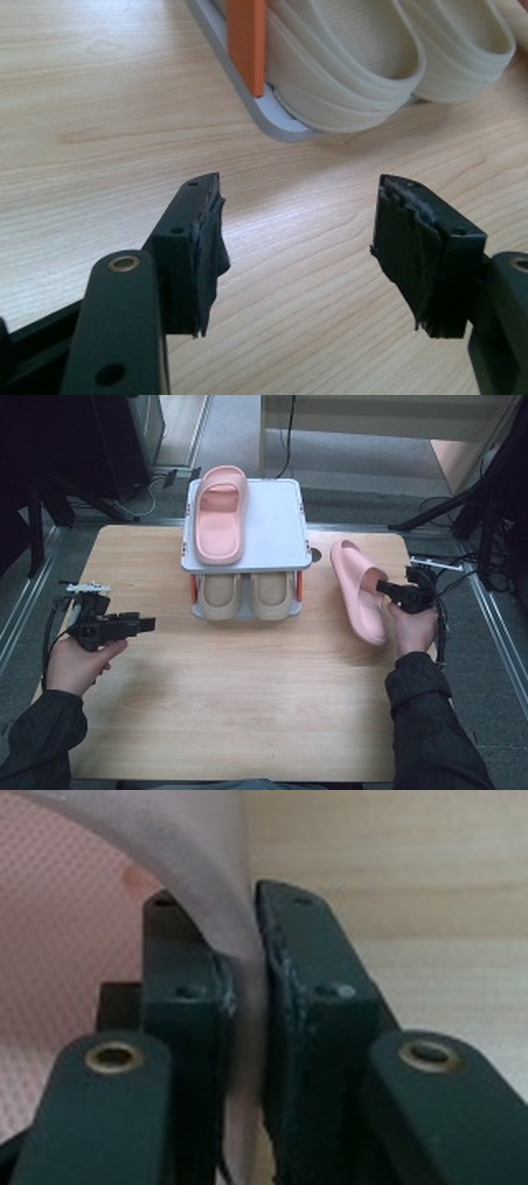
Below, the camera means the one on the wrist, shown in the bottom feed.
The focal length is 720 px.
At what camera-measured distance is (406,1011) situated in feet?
0.543

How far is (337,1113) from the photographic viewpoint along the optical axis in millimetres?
82

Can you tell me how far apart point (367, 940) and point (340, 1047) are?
9.7cm

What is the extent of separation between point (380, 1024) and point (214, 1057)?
0.018m

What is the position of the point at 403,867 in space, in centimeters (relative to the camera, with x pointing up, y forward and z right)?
(2.9, 17.8, 3.3)

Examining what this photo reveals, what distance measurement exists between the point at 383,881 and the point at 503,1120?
11.8cm

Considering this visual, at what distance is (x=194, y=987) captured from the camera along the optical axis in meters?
0.080

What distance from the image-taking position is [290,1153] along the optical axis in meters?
0.083

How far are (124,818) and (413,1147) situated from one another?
0.145ft

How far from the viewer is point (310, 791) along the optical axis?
192 mm

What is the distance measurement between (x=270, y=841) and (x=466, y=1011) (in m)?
0.066

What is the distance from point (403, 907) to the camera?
175mm

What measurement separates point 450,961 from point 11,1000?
10.0cm

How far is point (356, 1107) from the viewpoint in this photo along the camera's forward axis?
0.080 metres

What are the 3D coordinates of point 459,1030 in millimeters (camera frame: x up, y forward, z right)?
(-9, 161, 41)

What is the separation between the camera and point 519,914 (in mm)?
168

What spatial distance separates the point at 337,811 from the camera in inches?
7.43

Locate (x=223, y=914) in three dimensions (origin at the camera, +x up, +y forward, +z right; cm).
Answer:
(0.9, 8.6, -0.5)
